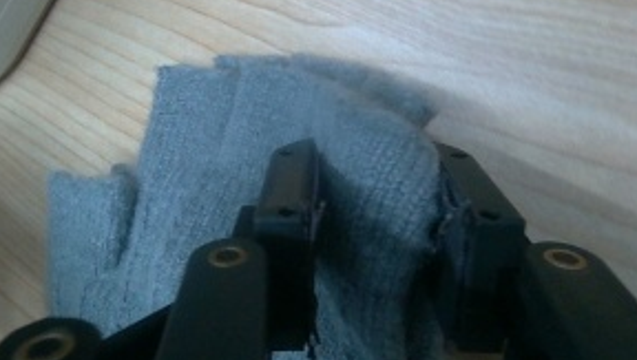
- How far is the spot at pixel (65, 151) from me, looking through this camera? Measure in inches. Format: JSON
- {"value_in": 6}
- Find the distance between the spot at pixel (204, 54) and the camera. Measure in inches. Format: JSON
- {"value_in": 6}
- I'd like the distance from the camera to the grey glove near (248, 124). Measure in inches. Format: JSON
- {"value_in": 4}
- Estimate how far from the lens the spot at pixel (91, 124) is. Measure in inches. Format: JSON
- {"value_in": 6}
